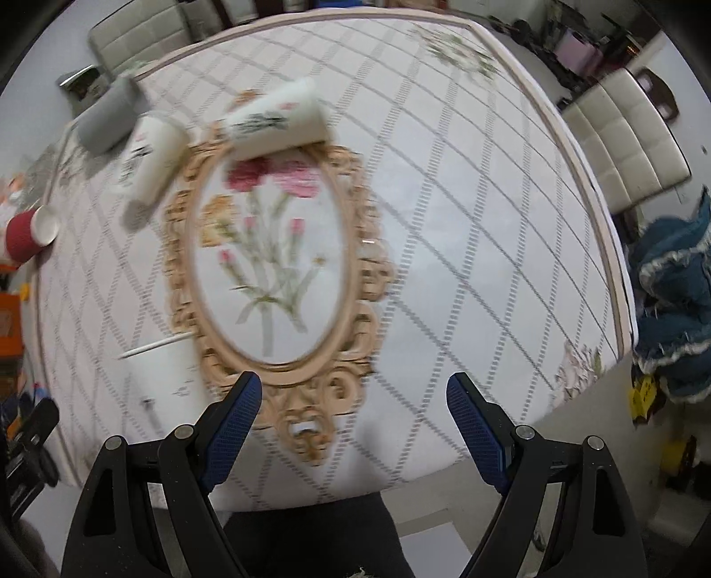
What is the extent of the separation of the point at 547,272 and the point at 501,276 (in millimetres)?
68

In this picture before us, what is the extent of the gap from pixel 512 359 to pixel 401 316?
124mm

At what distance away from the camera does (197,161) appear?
23.7 centimetres

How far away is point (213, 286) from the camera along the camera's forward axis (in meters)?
0.23

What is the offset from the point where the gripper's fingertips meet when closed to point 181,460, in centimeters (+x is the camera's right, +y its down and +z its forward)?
(-4.4, 0.3, -7.9)

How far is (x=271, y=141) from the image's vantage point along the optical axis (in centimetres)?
20.6

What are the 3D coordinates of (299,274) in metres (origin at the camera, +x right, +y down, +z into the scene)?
(-0.046, -0.024, 0.232)

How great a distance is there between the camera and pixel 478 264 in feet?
0.79

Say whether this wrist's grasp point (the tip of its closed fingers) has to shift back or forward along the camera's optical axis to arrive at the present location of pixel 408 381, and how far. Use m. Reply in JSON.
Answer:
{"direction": "forward", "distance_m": 0.099}

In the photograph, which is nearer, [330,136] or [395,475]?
[395,475]

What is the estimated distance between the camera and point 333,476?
21.5 cm

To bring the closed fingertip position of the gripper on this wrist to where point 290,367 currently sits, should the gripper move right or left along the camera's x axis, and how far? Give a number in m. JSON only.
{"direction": "left", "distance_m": 0.055}

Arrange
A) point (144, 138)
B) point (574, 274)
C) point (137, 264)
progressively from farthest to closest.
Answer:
point (574, 274)
point (137, 264)
point (144, 138)

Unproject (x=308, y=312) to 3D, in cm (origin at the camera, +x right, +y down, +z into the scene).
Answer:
(-3.8, 0.8, 22.9)

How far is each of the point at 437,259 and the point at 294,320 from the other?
138 mm

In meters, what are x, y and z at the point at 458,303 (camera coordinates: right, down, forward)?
(0.096, 0.001, 0.237)

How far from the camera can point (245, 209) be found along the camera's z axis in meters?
0.23

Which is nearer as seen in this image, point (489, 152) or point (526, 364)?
point (526, 364)

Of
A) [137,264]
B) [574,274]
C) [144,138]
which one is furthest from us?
[574,274]

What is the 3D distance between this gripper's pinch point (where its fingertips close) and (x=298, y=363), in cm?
10.8

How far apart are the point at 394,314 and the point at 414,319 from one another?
0.060 ft

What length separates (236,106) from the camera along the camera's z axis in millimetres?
246

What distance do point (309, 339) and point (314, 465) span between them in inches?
4.61

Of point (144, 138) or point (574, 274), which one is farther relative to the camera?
point (574, 274)

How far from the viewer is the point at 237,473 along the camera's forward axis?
210 millimetres

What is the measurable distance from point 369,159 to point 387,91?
11.7cm

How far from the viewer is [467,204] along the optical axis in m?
0.25
